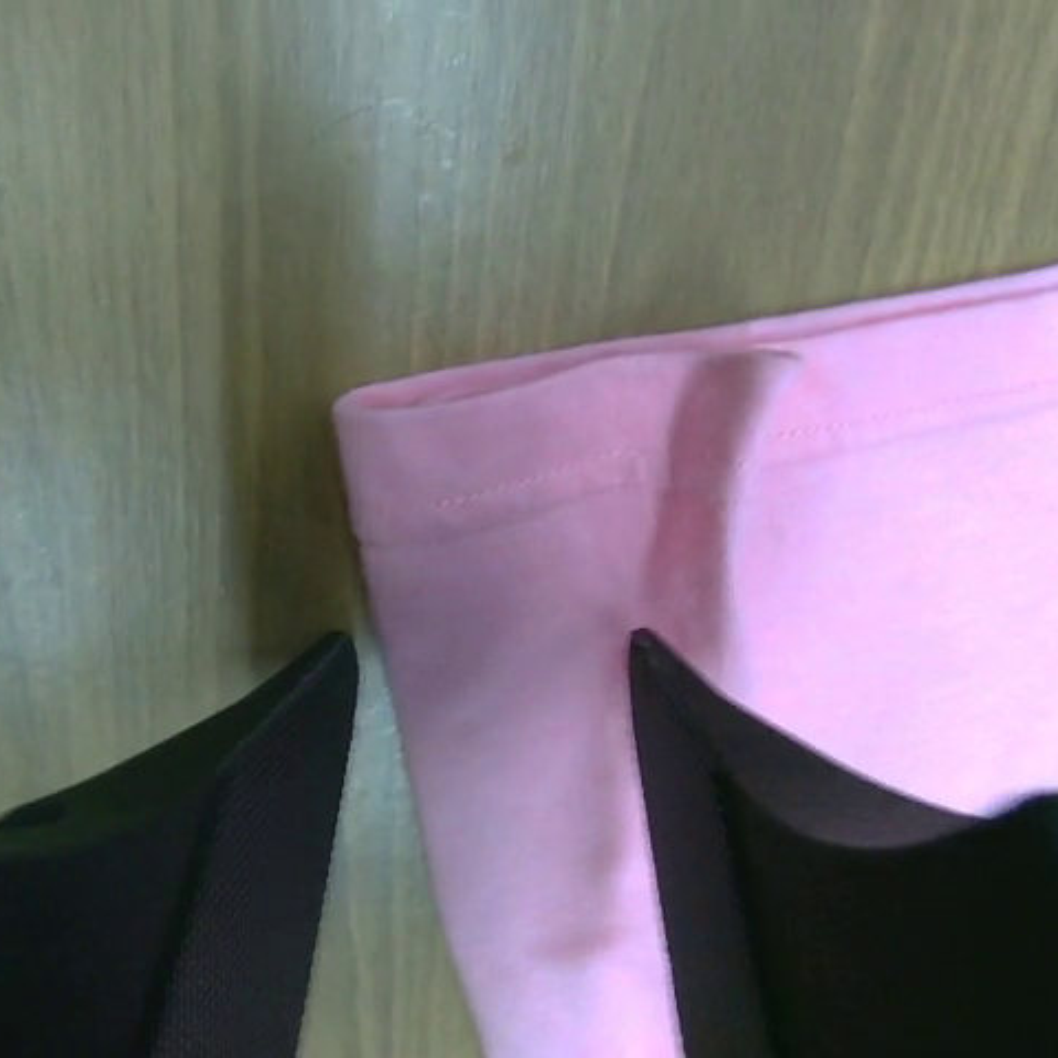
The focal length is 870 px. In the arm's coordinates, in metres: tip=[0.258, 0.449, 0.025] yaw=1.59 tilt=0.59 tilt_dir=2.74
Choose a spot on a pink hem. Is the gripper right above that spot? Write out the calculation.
Pink hem: pixel (516, 728)
Spot straight below the gripper: (475, 626)
Gap right in the image: about 0.008 m
Gap up in the image: about -0.022 m
Image right, in the arm's axes = (cos(yaw), sin(yaw)) = (cos(1.59), sin(1.59)) = (-0.019, 1.000)
Image up, in the arm's axes = (-sin(yaw), cos(yaw)) = (-1.000, -0.019)
Move = gap right * image right + gap up * image up = 0.008 * (-0.019, 1.000) + (-0.022) * (-1.000, -0.019) = (0.022, 0.008) m
New position = tip + move = (0.258, 0.449) + (0.022, 0.008) = (0.280, 0.457) m
Length of the move = sqrt(0.022^2 + 0.008^2) = 0.023 m
Lined up (within 0.02 m)? 0.023 >= 0.02, so no
